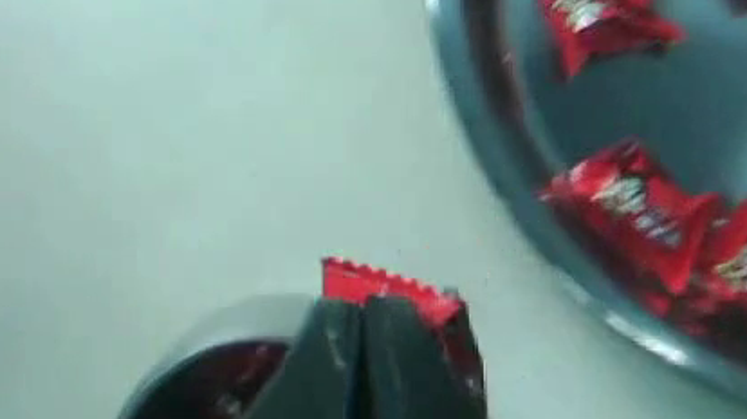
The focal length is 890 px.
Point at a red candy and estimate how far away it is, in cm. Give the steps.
Position in the image: (617, 190)
Endpoints: (579, 164), (698, 249)
Apparent size = √((698 − 579)² + (249 − 164)²) = 146 px
Actual size ≈ 3.9 cm
Depth = focal length × actual size ÷ apparent size = 890 × 3.9 ÷ 146 = 23.8 cm
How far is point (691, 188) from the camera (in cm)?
26.2
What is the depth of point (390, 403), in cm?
8.8
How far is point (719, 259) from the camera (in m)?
0.245
